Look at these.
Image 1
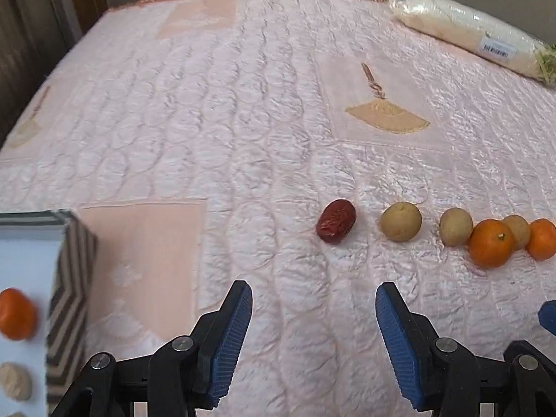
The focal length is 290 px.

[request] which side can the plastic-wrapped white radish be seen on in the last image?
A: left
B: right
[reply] B
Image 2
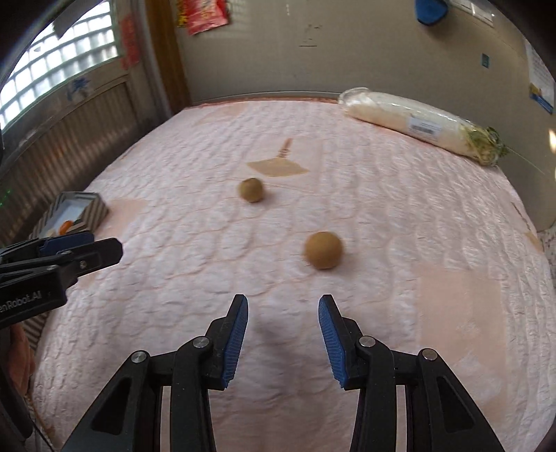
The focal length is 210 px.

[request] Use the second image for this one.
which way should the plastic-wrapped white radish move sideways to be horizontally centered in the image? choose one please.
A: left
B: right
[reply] A
